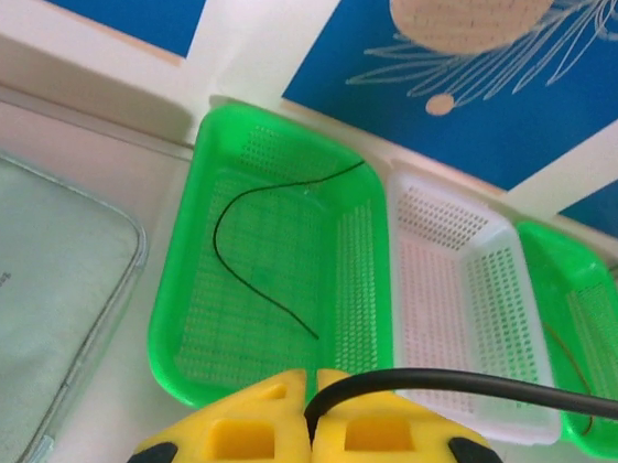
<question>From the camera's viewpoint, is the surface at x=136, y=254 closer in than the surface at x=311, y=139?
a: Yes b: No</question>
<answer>a</answer>
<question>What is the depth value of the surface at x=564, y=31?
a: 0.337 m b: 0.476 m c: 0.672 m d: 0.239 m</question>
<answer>b</answer>
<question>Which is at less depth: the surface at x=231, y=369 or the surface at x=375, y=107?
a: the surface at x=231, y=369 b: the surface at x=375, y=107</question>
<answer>a</answer>
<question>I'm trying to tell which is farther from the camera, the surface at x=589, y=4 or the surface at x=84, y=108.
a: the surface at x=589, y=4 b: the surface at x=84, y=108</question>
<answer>b</answer>
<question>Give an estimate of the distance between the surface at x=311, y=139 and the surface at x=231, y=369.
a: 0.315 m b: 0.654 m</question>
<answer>a</answer>
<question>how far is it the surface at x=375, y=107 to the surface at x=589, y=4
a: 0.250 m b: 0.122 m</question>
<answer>a</answer>
